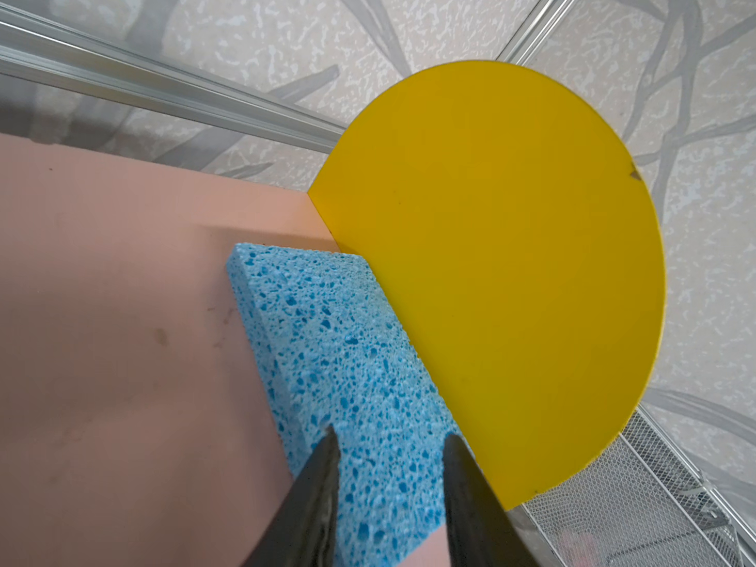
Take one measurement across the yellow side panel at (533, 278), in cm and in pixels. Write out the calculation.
Physical size ~ 17.3 cm
Endpoints: (407, 78), (625, 423)
Apparent size = sqrt((625 - 407)**2 + (423 - 78)**2) = 408 px
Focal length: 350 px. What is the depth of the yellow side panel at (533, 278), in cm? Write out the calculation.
Depth = focal length * physical size / apparent size = 350 * 17.3 / 408 = 14.8 cm
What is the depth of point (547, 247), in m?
0.142
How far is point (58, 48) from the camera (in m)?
0.225
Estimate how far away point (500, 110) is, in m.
0.154
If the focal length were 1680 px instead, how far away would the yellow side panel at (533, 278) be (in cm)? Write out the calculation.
Depth = focal length * physical size / apparent size = 1680 * 17.3 / 408 = 71.2 cm
